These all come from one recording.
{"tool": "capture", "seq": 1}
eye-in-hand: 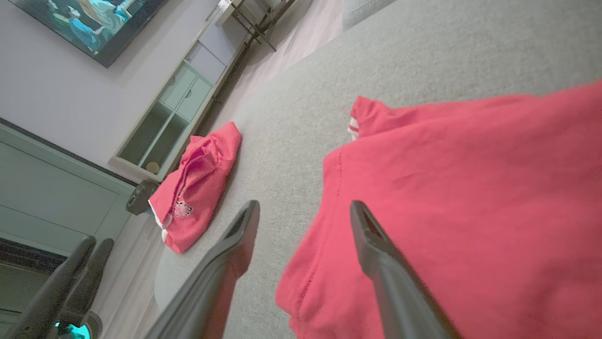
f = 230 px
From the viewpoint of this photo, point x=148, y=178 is 179 centimeters away.
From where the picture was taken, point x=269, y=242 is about 21 centimeters away.
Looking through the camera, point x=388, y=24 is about 25 centimeters away.
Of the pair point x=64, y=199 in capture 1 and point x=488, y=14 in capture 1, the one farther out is point x=64, y=199 in capture 1.
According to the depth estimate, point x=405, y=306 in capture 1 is 6 centimeters from the camera.
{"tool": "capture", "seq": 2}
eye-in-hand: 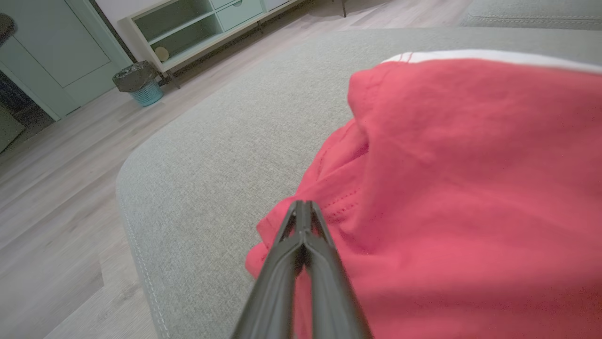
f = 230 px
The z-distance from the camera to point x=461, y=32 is 27 centimeters.
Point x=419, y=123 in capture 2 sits 10 centimeters from the camera.
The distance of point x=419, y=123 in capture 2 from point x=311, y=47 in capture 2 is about 37 centimeters.
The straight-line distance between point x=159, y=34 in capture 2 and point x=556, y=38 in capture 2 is 208 centimeters.
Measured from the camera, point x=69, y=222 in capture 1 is 232 centimeters away.
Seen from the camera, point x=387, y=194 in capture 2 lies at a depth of 10 centimeters.
